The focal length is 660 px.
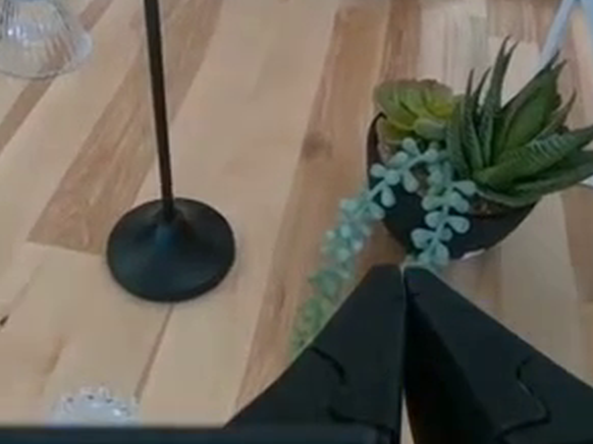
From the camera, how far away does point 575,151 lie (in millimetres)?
299

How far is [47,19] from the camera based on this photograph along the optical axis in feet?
1.479

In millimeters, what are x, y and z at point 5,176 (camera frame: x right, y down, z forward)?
(-168, -27, 394)

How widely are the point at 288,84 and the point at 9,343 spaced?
0.253 m

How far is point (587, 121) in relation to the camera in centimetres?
47.8

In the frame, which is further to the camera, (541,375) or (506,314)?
(506,314)

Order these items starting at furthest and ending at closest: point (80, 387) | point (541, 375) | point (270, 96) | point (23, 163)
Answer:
point (270, 96), point (23, 163), point (80, 387), point (541, 375)

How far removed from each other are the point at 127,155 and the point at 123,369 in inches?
5.75

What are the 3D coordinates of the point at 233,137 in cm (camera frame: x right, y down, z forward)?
(-4.0, -5.6, 43.5)

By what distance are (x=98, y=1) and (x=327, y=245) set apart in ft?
1.006

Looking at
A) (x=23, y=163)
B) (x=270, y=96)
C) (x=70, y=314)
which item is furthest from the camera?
(x=270, y=96)

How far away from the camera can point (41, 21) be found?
1.473 ft

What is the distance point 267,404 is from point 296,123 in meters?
0.394

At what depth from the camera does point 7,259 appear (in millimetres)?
357

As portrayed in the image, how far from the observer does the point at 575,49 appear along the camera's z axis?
54.2 cm

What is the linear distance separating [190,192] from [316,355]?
333 millimetres

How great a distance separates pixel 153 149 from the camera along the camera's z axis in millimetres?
420

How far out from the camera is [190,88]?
1.517 ft

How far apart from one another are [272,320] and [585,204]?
22.4cm

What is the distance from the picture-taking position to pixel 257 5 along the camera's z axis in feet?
1.780

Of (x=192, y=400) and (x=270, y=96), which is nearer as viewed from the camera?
(x=192, y=400)

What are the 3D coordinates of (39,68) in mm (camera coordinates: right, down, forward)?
(-173, -105, 456)

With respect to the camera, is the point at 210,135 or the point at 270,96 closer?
the point at 210,135
